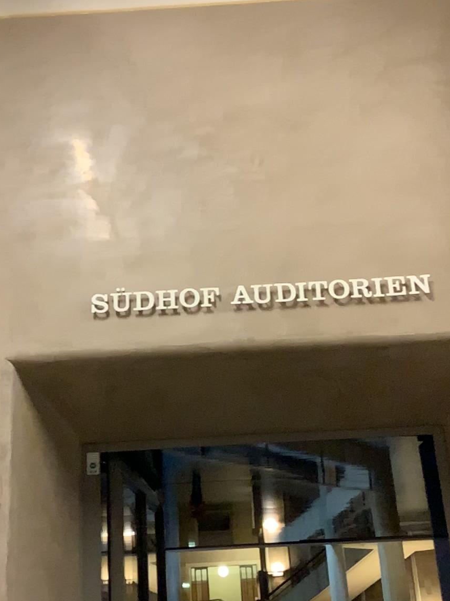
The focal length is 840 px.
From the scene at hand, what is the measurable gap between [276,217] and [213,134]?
0.43 m

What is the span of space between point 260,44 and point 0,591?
7.55 ft

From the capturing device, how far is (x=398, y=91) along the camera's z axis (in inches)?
132

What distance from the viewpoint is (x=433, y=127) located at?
3.28m

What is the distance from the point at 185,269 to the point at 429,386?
104 cm

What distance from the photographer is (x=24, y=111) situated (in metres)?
3.31

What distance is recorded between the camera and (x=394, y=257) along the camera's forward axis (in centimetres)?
308

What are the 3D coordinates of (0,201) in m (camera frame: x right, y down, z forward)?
(-0.85, -0.37, 3.15)

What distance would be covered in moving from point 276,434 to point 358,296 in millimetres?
717

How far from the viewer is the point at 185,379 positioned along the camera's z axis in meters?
3.07

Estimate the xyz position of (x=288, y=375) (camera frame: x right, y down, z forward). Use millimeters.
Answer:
(232, 277, 3099)

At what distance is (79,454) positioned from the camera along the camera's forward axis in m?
3.31

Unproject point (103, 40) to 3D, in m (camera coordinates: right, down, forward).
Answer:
(-0.50, -1.06, 3.45)

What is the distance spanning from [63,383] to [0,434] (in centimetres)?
32

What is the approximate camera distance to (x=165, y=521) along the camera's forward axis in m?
4.76

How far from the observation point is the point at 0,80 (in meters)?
3.37

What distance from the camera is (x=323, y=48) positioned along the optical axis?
3.43m

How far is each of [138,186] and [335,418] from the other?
1.19m
